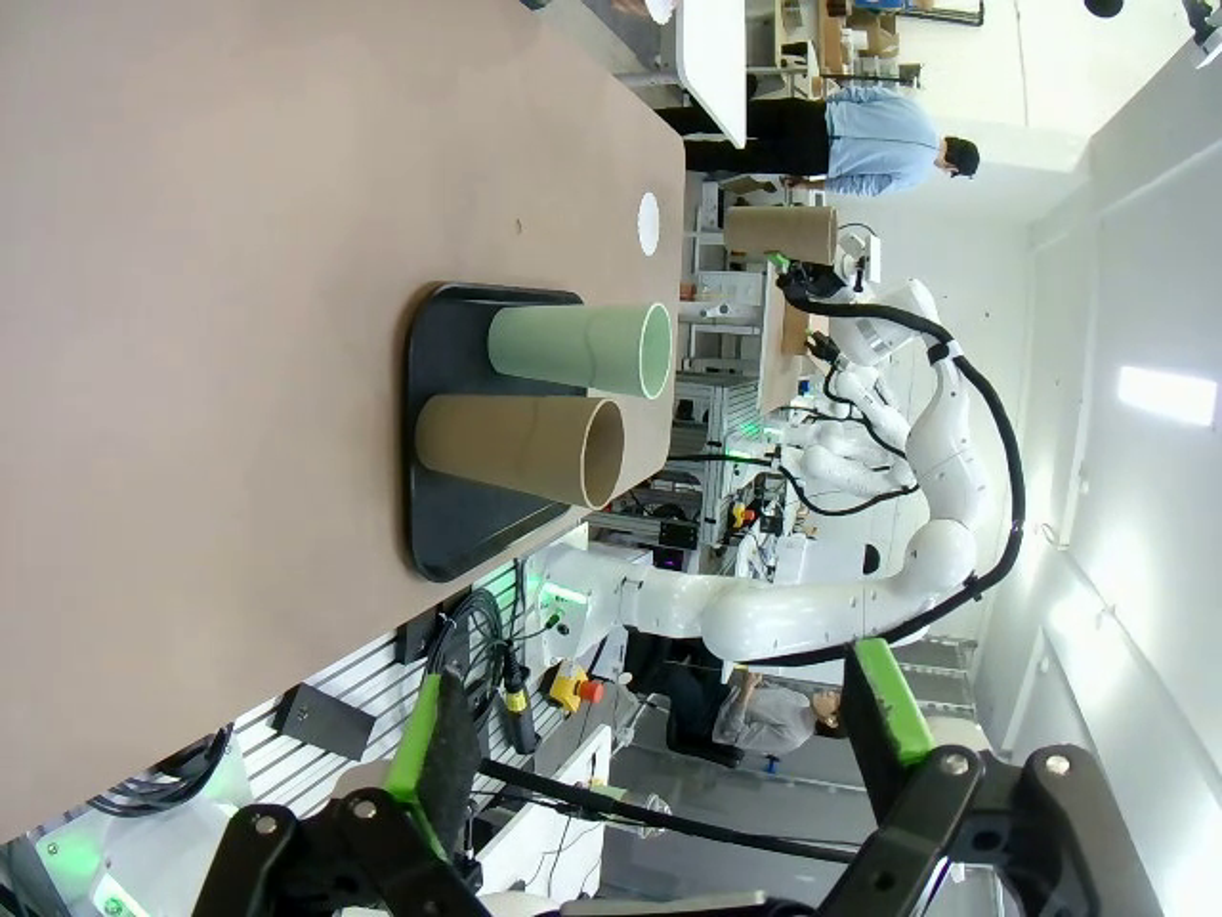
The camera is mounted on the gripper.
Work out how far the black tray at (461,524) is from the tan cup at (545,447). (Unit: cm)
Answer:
18.2 cm.
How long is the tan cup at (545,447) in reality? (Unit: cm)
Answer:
17.0 cm.
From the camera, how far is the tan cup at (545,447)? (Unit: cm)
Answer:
50.1 cm.
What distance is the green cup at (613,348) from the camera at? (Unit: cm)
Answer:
58.1 cm.
